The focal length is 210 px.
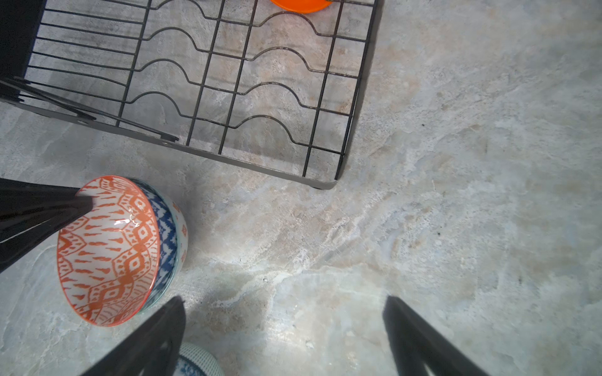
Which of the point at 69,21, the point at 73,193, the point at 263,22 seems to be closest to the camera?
the point at 73,193

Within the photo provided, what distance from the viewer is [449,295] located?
0.208m

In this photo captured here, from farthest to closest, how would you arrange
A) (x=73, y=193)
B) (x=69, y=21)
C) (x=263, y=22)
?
(x=69, y=21)
(x=263, y=22)
(x=73, y=193)

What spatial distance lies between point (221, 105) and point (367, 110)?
0.167 meters

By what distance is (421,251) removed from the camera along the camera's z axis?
0.702ft

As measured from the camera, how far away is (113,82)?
0.269m

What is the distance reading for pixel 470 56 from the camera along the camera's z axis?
0.725 feet

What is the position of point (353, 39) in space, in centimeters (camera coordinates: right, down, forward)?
(7.1, -15.1, 22.7)

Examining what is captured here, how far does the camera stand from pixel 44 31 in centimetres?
29.1

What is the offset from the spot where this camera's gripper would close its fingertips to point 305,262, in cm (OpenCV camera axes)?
(1.9, 2.4, 13.3)

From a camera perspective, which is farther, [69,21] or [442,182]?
[69,21]

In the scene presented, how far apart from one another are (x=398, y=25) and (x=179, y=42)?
0.258 meters

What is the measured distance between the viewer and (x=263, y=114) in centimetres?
24.3

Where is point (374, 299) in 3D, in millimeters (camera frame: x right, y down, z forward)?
(89, 107, 216)

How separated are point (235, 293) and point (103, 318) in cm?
11.7

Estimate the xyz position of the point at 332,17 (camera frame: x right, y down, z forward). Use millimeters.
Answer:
(51, -181, 239)

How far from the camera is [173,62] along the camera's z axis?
0.849 feet

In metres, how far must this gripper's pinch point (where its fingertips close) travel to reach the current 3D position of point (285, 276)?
0.140

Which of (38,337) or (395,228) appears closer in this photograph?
(395,228)

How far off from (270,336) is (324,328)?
0.192 ft

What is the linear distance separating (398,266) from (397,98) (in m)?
0.166

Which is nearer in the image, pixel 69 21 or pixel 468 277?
pixel 468 277

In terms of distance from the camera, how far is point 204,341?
23.5 cm

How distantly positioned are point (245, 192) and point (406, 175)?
6.92 inches

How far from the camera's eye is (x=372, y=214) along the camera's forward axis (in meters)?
0.223

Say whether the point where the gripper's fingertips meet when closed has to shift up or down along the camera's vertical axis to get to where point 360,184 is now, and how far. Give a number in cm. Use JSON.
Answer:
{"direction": "up", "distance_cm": 5.4}

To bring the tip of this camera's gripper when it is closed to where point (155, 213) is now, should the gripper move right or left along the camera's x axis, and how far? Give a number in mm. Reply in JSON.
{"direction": "left", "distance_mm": 114}
